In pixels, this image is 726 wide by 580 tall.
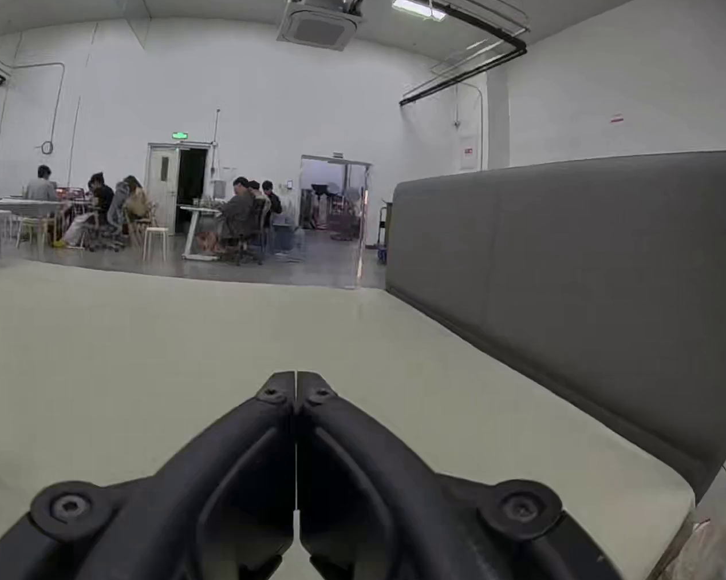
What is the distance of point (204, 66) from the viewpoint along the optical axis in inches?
210.71

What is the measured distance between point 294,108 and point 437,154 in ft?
12.577

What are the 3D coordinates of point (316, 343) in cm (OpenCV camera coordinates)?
(-11.8, 14.3, 85.2)

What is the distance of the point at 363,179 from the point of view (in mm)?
7525

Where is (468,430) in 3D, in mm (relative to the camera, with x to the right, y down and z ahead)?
(192, 249, 537)

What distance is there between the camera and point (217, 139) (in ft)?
19.519

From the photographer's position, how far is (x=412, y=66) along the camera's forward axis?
23.196ft

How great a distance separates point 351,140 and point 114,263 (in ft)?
19.005

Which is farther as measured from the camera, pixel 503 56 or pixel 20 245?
pixel 503 56

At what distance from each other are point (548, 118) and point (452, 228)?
23.504 ft

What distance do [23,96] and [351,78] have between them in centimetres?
835.7

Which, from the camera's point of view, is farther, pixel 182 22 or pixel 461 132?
pixel 461 132

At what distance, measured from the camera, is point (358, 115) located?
22.831ft

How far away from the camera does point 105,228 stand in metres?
3.590

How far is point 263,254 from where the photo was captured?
5.231 m

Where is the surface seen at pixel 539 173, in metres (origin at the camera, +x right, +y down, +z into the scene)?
(0.447, -0.259, 0.703)

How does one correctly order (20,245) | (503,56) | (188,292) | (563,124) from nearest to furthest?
1. (188,292)
2. (20,245)
3. (503,56)
4. (563,124)

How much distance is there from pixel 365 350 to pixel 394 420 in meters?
0.305

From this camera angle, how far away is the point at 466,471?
43.3cm

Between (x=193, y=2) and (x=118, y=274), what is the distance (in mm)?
7177

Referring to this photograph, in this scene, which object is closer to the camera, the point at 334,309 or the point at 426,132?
the point at 334,309

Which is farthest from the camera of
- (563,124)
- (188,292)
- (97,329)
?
(563,124)

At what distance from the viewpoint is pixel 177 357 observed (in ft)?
2.068
